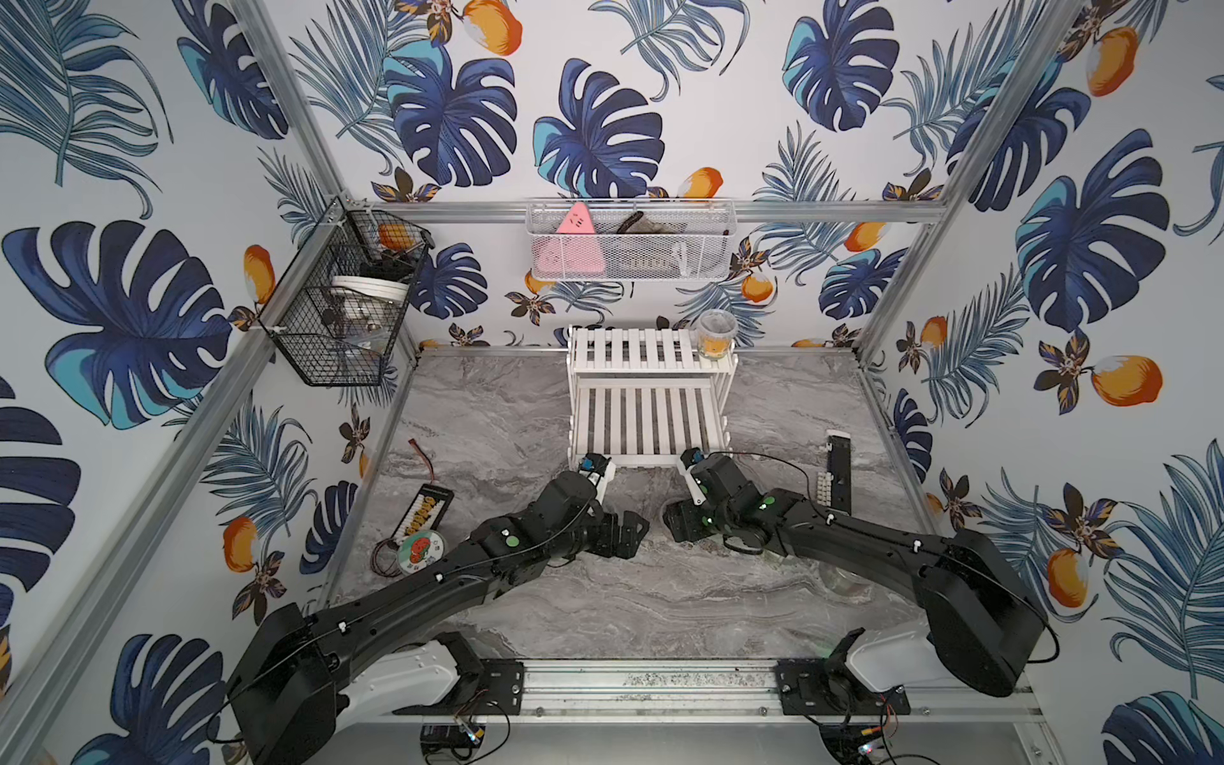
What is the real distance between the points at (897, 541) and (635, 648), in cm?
47.9
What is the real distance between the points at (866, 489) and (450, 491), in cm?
86.1
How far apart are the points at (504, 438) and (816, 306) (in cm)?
81.7
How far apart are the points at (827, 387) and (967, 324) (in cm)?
32.2
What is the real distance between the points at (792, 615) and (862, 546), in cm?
38.3
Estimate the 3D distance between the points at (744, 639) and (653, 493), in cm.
31.3
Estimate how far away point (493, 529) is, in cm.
57.5
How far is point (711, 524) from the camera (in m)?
0.751
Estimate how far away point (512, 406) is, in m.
1.134
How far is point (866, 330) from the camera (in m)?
1.235
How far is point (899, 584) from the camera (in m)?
0.487
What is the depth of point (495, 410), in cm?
112.3
